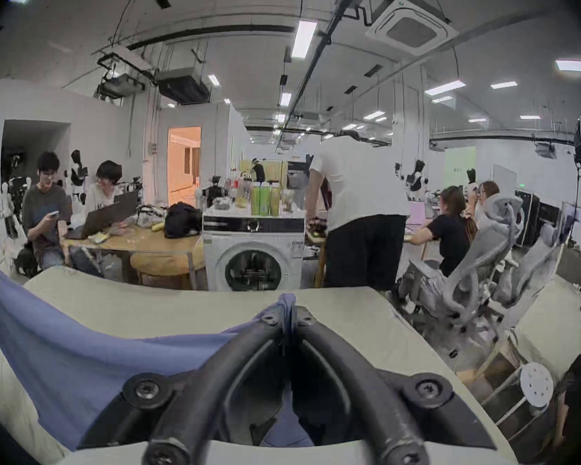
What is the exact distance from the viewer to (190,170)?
5645 mm

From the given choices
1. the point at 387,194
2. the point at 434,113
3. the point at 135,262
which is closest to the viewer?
the point at 387,194

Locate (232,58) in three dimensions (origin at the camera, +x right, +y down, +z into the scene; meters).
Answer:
(-1.823, -5.488, 4.517)

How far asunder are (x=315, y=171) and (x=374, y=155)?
0.379 metres

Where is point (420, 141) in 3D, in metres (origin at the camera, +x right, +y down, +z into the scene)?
(4.015, -2.710, 4.845)

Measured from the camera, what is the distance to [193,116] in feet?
15.589

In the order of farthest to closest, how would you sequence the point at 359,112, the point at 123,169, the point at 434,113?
the point at 359,112 > the point at 434,113 > the point at 123,169

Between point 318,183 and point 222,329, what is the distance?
961 millimetres

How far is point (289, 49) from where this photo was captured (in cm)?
430.5

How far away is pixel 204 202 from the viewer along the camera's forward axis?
225.5 centimetres

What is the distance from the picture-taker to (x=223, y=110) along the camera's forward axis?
4910 millimetres

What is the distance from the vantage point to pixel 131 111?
3733mm

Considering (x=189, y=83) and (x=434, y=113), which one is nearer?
(x=189, y=83)

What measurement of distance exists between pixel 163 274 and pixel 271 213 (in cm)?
83.2

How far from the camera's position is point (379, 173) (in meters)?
0.877

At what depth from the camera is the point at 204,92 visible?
4.338m

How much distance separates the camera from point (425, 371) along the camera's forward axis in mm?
433

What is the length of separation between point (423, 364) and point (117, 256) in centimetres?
201.3

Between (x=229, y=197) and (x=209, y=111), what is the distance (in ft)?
16.994

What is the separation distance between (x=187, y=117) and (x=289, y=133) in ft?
13.008

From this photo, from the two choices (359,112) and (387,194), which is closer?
(387,194)

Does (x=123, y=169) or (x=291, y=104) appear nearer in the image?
(x=123, y=169)

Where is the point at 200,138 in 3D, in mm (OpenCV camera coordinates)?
(-2660, -2740, 5049)
